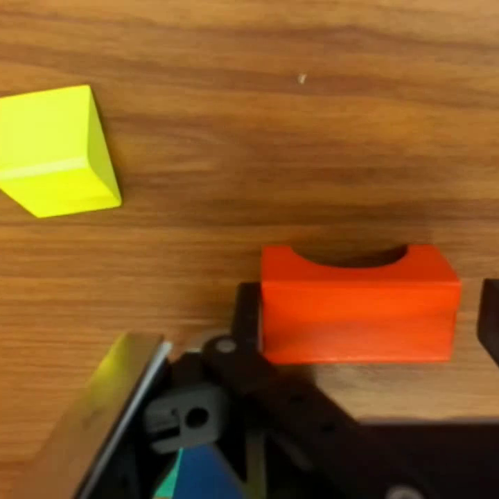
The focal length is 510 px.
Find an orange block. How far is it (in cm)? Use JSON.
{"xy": [359, 322], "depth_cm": 15.4}
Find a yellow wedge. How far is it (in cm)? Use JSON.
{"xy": [44, 148], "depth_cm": 14.6}
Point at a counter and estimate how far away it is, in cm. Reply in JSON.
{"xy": [470, 138], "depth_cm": 16.1}
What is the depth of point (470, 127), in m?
0.160
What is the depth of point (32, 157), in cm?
14.5
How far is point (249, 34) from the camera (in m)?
0.150
